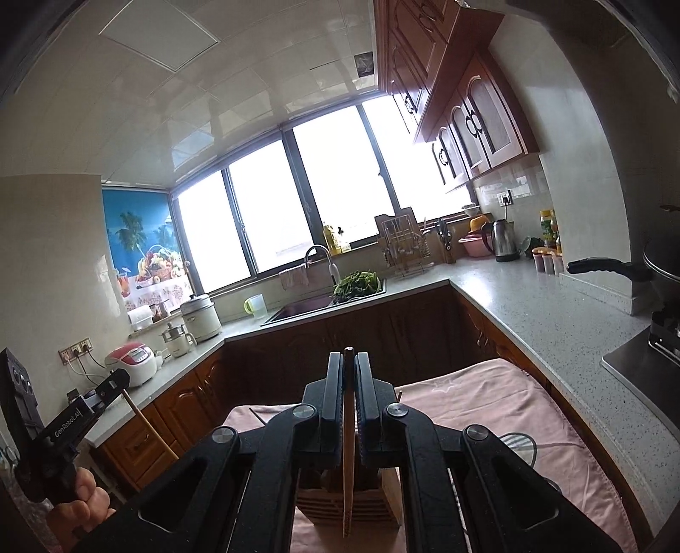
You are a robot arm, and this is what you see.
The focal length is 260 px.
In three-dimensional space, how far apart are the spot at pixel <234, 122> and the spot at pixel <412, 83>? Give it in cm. about 133.0 cm
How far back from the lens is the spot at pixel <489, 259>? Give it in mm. about 1379 mm
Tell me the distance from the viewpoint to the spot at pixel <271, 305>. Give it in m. about 2.080 m
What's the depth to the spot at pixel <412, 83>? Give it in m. about 1.045 m
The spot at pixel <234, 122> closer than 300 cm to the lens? yes
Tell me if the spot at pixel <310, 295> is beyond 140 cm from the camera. yes
